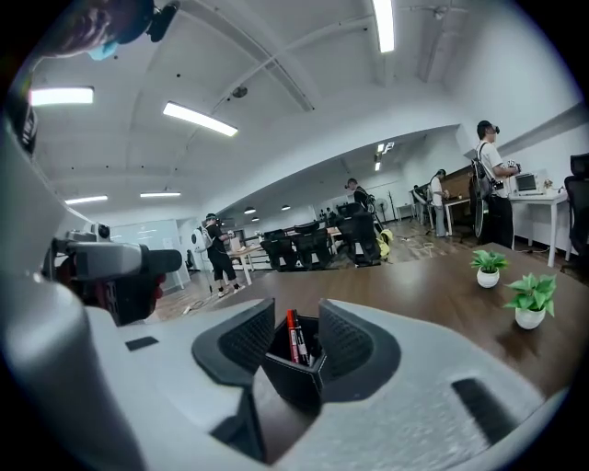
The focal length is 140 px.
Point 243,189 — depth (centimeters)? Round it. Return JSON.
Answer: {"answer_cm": 377}
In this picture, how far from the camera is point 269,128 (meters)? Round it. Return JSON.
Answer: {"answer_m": 3.01}
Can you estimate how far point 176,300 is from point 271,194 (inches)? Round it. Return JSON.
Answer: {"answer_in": 170}
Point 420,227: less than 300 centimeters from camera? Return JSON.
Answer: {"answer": false}
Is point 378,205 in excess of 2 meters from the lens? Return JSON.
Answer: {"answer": true}
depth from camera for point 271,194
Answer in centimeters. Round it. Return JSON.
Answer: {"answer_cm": 477}
